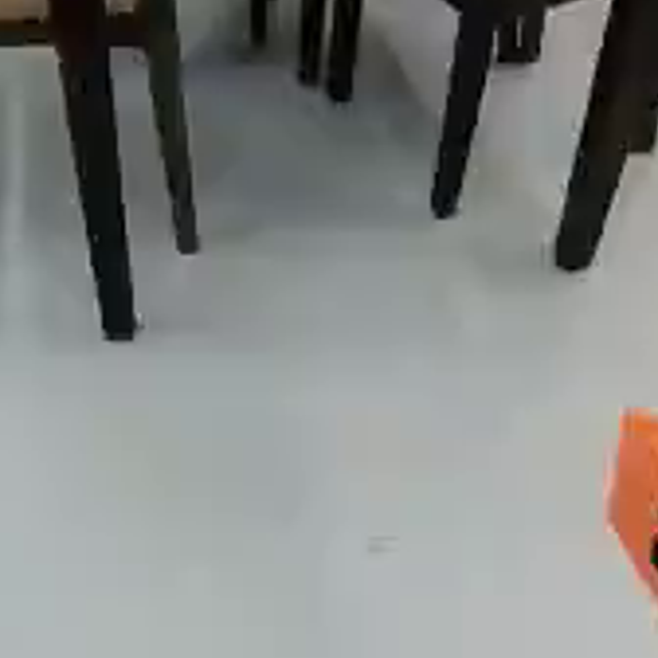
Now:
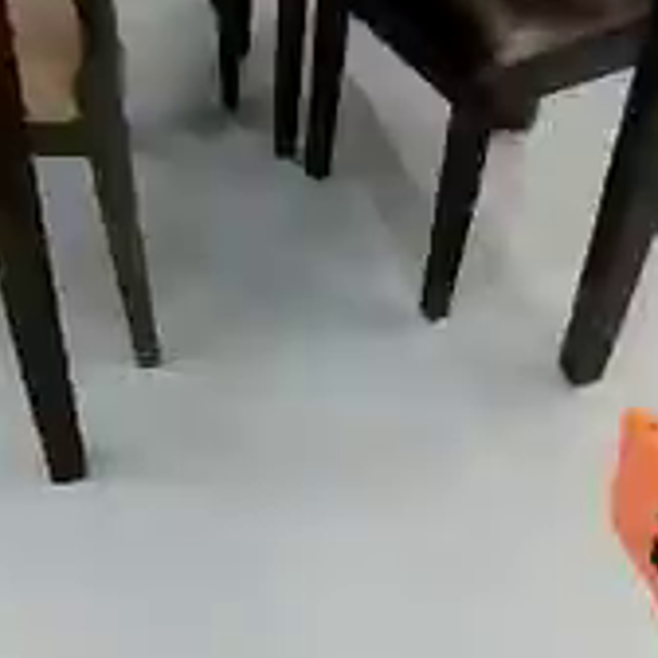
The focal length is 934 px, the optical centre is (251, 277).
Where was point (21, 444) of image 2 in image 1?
[78, 317]
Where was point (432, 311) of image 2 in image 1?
[441, 209]
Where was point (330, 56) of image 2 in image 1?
out of view
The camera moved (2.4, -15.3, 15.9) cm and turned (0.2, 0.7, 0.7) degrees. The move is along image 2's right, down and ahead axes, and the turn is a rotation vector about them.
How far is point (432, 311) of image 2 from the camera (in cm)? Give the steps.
In image 1: (441, 209)
Lens distortion: small
Without the rotation = (441, 209) rotated by (-0.2, -0.7, -0.7) degrees = (428, 210)
Shift in y = 210 - 311 = -101 px
Pixels from centre = 210 - 277 = -67 px
Depth = (focal length · move down - pixels from centre · move ahead) / shift = (934 · (-15.3) - (-67) · 15.9) / (-101) = (-14290.2 - (-1065.3)) / (-101) = -13224.9 / (-101) = 130.9 cm
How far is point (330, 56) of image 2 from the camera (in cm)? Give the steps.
In image 1: out of view, so can't triangulate
Estimated depth ≈ 144.4 cm
